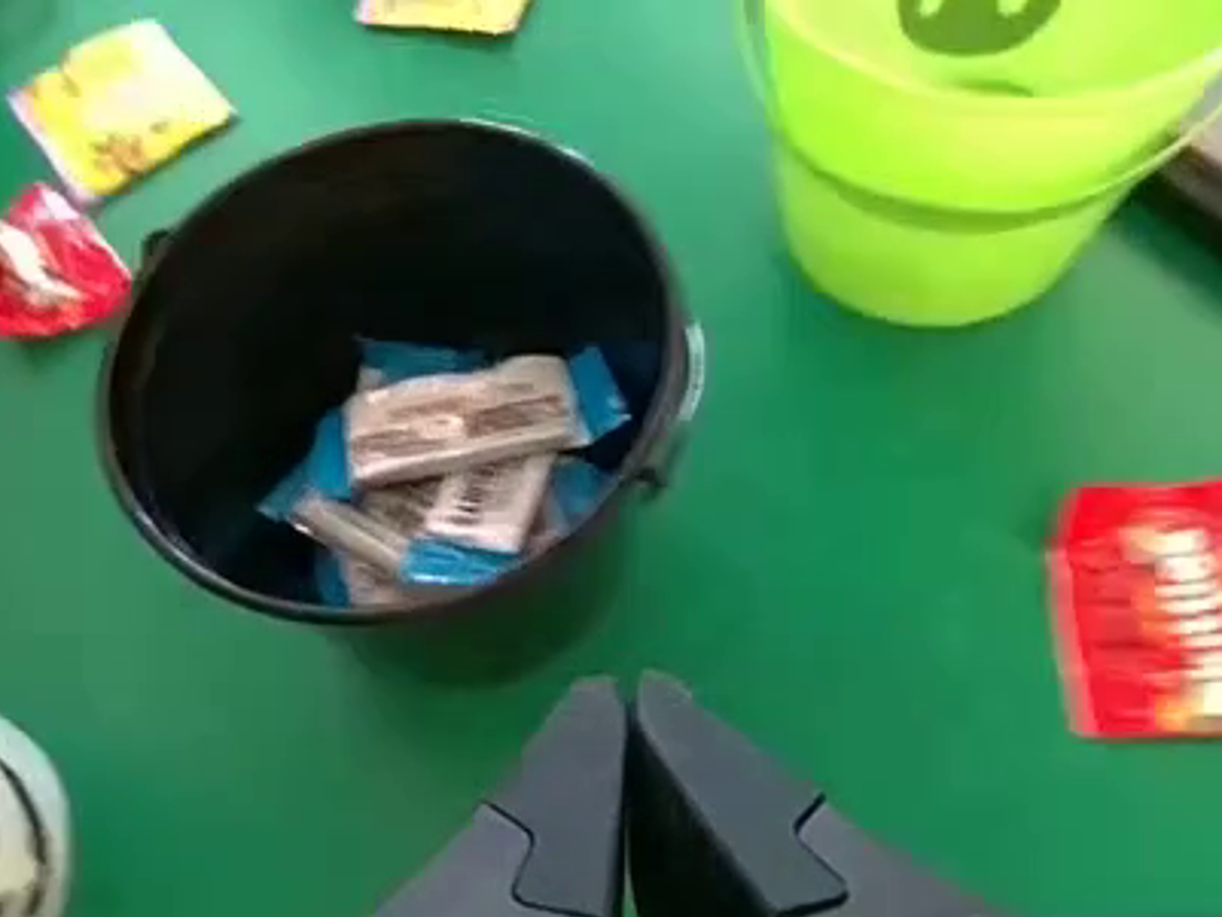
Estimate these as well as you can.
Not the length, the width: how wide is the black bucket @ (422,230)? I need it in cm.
14.8 cm
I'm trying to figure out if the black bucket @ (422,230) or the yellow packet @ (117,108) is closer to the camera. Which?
the black bucket
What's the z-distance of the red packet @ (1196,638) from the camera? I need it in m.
0.297 m
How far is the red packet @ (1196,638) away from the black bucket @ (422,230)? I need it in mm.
264 mm
